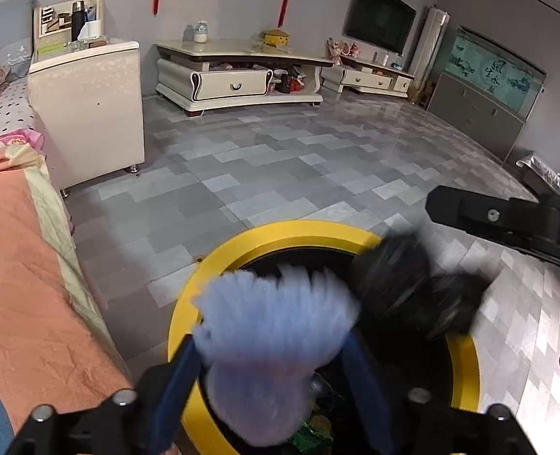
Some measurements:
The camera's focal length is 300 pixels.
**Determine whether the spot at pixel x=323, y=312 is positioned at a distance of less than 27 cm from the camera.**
Yes.

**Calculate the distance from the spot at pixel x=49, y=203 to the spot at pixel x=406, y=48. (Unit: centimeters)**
507.3 cm.

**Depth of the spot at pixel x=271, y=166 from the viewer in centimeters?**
148.5 cm.

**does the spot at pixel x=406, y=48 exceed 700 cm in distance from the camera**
No.

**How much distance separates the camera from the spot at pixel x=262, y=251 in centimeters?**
27.6 cm.

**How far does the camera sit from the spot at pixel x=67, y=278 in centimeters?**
25.0 cm.

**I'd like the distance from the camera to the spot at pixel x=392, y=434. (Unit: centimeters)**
6.0 cm.

